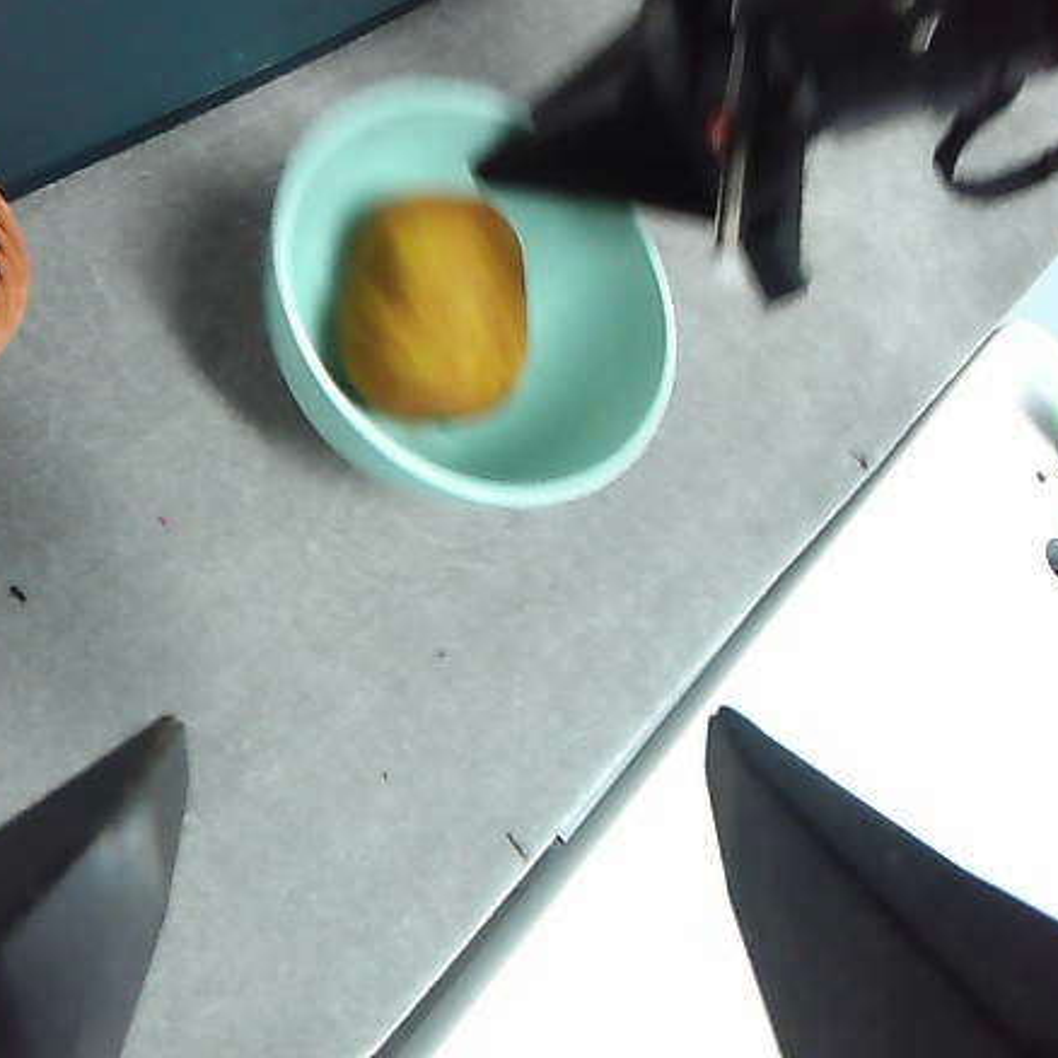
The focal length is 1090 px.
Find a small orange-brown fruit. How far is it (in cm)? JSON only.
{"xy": [436, 310], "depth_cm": 32.1}
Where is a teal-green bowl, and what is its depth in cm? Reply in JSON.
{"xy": [580, 419], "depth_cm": 35.4}
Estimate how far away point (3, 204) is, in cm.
25.8
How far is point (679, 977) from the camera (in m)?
0.34
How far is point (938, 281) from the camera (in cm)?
50.3
